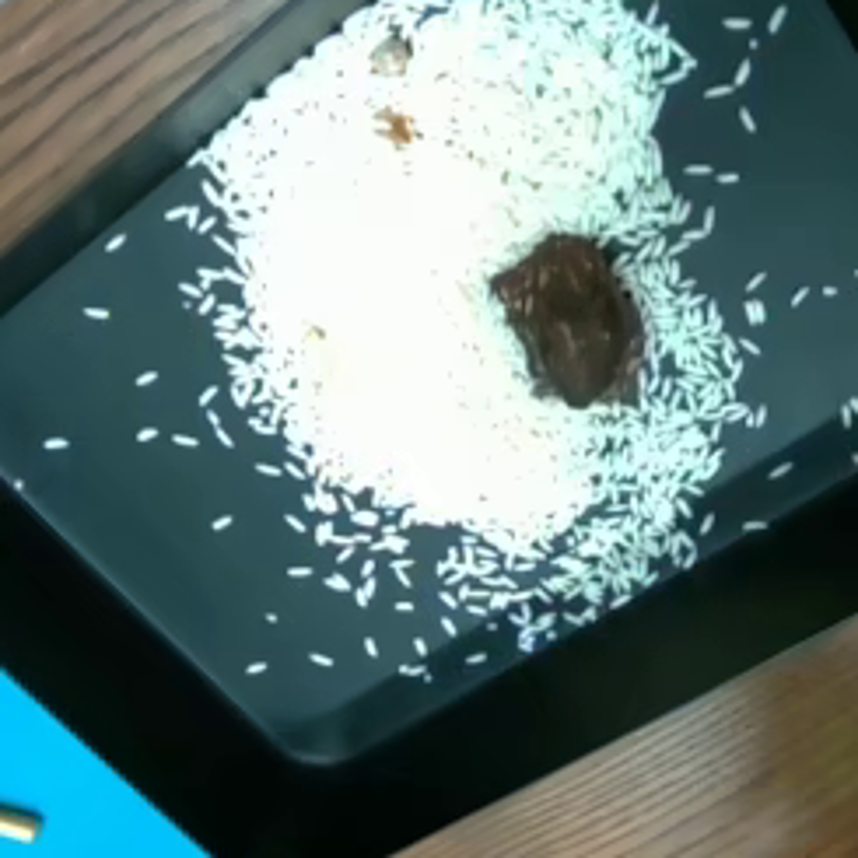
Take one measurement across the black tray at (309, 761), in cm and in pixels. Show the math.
Real size ~ 19.6 cm
Edges: (250, 43), (640, 719)
Apparent size = sqrt((640 - 250)**2 + (719 - 43)**2) = 780 px
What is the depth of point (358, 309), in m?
0.29
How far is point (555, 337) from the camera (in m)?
0.27
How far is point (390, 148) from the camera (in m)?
0.27
